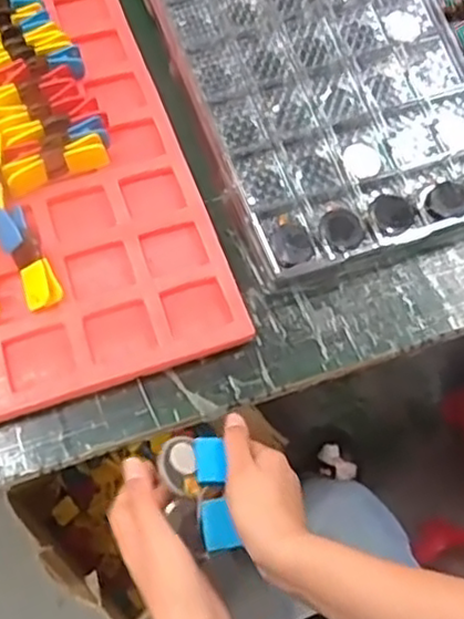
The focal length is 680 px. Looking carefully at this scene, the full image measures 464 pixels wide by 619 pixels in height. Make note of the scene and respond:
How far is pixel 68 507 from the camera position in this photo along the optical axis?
125.8 cm

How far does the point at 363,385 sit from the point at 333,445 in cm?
16.2

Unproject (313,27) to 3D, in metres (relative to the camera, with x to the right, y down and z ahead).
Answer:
(0.094, -0.327, 0.778)

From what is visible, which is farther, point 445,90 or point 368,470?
point 368,470

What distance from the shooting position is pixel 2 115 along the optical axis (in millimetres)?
703

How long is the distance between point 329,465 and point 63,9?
3.110ft

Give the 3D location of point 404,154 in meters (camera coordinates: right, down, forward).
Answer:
(0.189, -0.171, 0.760)

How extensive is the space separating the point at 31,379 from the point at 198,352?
162mm

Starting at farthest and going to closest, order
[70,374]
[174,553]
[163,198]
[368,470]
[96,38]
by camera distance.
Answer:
[368,470], [96,38], [163,198], [70,374], [174,553]

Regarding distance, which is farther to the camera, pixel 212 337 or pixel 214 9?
pixel 214 9

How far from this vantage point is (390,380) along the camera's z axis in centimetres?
146.5

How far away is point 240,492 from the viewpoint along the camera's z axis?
0.517 meters

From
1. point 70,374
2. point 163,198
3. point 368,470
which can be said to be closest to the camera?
point 70,374

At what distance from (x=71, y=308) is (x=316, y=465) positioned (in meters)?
0.809

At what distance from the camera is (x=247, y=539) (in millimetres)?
503

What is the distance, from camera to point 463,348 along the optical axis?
5.113 feet

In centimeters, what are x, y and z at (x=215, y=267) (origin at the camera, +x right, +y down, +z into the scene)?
(-1.8, -4.4, 70.2)

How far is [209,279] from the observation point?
699 millimetres

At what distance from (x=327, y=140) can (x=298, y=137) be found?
1.24 inches

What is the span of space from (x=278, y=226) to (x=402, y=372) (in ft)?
2.779

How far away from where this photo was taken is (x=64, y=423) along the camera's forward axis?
652mm

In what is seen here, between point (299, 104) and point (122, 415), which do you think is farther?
point (299, 104)

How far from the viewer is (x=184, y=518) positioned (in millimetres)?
537
